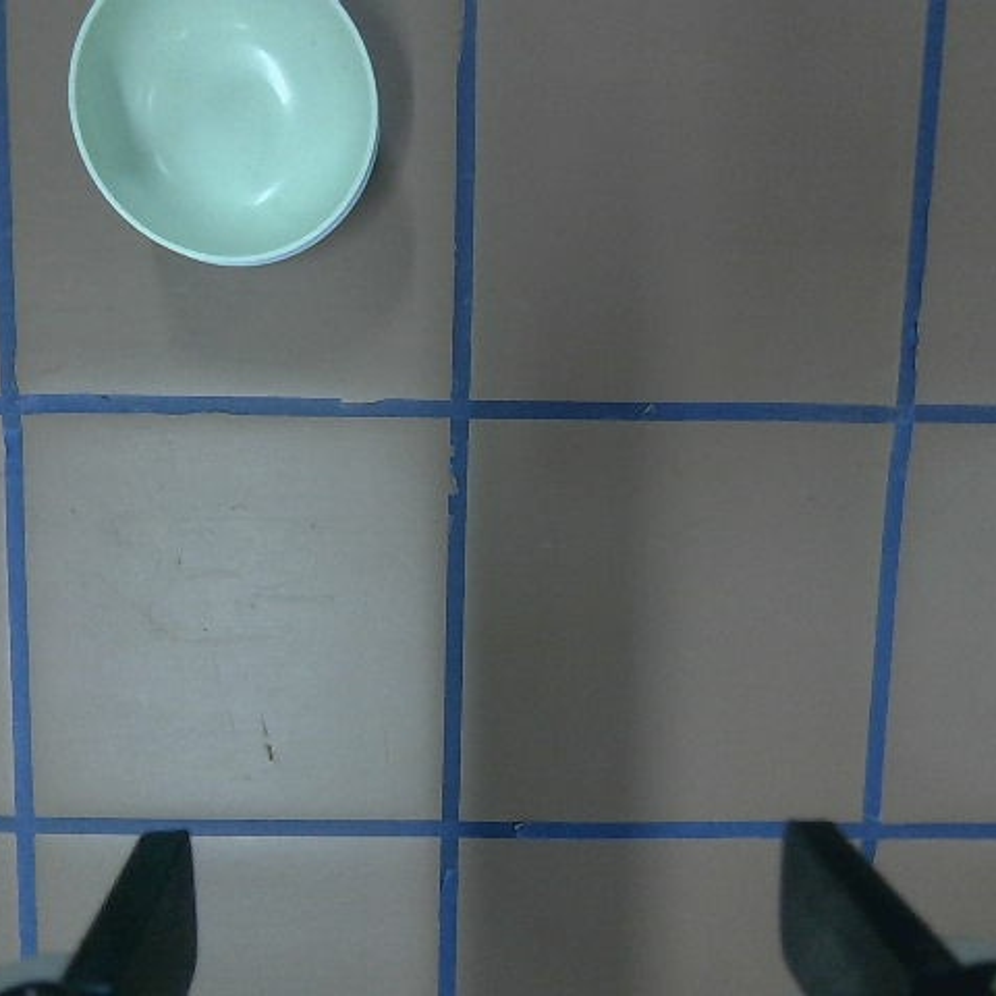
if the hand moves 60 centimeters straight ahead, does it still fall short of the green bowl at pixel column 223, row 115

No

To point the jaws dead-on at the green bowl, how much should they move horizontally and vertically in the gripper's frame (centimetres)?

left 11; up 22

